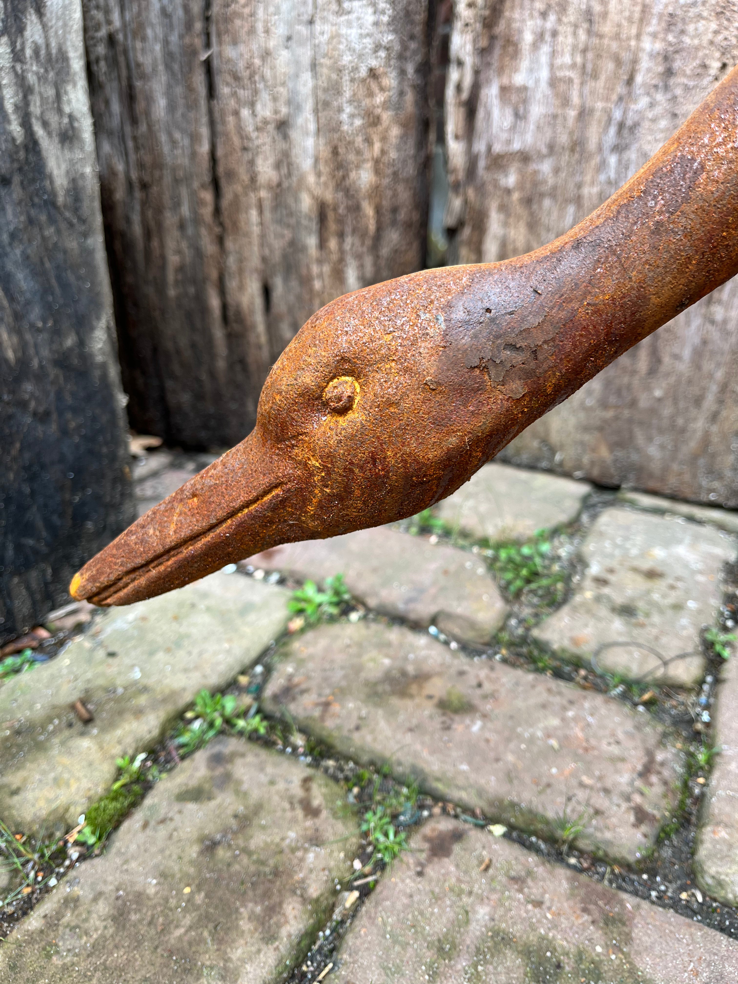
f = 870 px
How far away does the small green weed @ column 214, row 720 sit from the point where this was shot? around 15.7 inches
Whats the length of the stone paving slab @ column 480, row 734 around 7.4 inches
